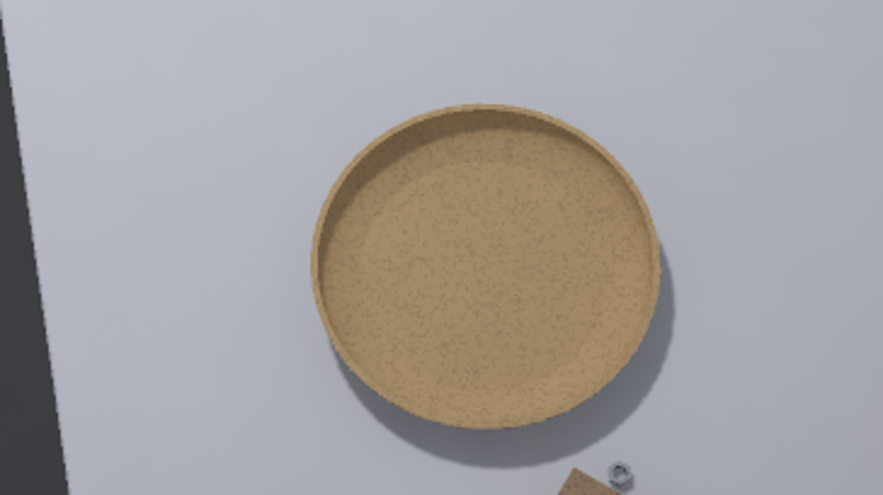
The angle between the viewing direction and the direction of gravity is 22 deg.
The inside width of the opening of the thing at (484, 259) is 21 cm.
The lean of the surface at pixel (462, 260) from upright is 90 deg.
